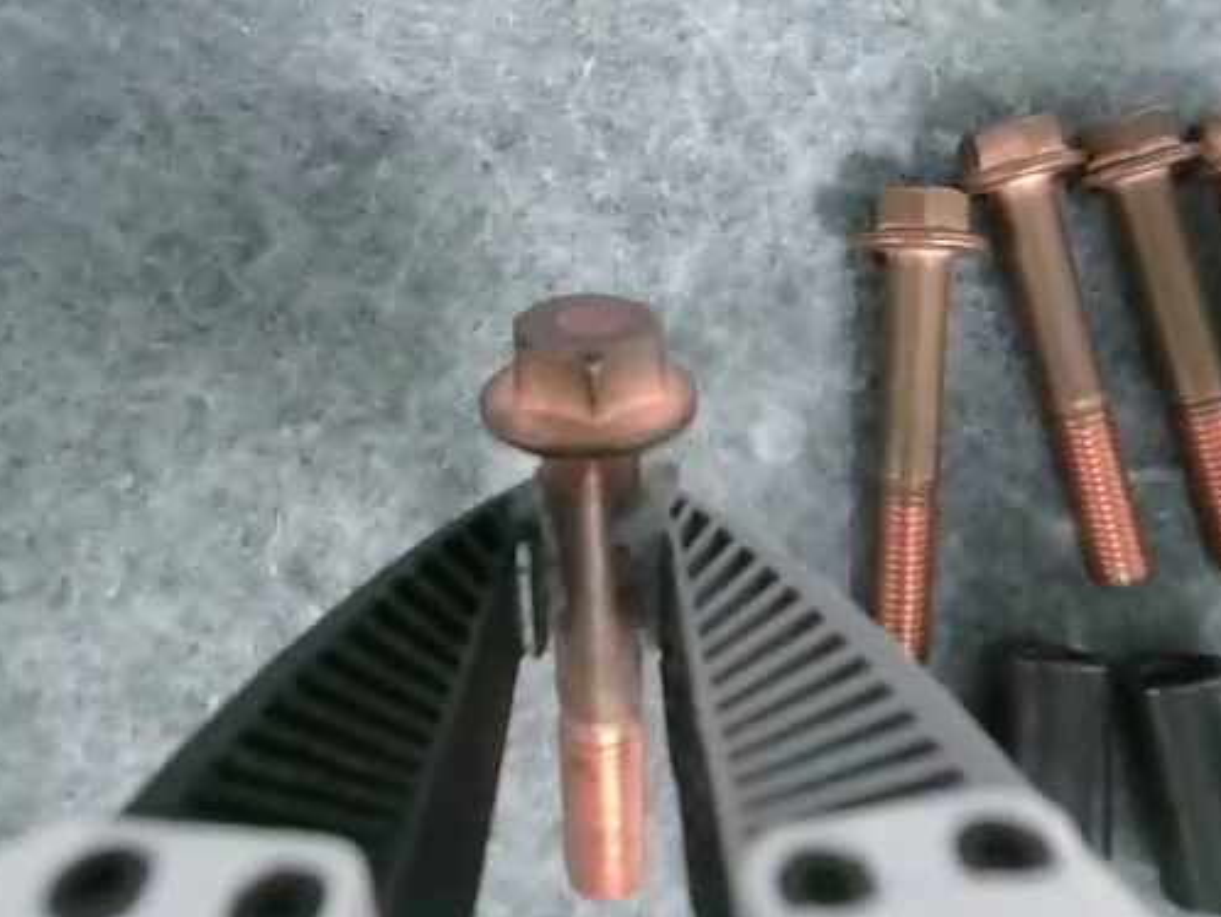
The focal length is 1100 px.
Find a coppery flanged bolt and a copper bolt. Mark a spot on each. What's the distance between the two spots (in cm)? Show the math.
Coppery flanged bolt: at (1136, 148), depth ≈ 17.3 cm
Copper bolt: at (1011, 160), depth ≈ 17.2 cm
Difference across the image ≈ 2.0 cm
Depth difference = 17.3 - 17.2 = 0.1 cm
Straight-line distance = sqrt(difference across the image^2 + depth difference^2) = sqrt(2.0^2 + 0.1^2) = 2.0 cm
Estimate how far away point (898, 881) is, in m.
0.07
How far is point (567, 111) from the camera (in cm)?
18.4
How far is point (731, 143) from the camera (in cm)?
18.4
